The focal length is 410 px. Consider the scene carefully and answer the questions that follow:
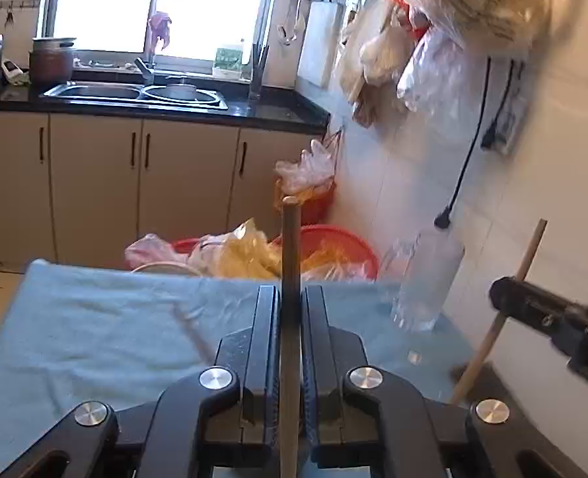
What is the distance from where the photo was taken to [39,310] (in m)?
0.482

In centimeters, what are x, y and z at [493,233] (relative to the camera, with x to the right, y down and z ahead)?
(38.6, -0.4, 72.1)

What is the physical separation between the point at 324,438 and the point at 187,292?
0.566 meters

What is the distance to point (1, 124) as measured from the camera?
119.0 cm

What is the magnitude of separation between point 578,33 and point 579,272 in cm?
39.1

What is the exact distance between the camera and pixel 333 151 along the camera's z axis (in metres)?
1.472

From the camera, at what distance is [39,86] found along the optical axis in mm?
1407

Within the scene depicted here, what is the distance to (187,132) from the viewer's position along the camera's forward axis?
1417 mm

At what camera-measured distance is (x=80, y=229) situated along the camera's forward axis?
58.68 inches

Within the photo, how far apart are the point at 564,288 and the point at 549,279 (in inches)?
1.41

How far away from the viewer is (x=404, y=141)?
1.026 meters

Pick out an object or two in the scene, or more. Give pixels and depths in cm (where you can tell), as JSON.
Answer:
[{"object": "blue tabletop", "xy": [82, 334], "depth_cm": 47.1}, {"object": "chopstick", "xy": [290, 281]}]

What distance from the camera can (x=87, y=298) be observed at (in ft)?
1.758

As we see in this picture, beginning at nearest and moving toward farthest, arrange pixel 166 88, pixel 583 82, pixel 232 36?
pixel 583 82, pixel 166 88, pixel 232 36

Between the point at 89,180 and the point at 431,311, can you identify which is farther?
the point at 89,180

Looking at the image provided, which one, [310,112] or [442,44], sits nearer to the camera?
[442,44]

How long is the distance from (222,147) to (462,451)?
4.897ft

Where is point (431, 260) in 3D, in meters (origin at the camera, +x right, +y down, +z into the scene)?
(0.205, 0.035, 0.587)
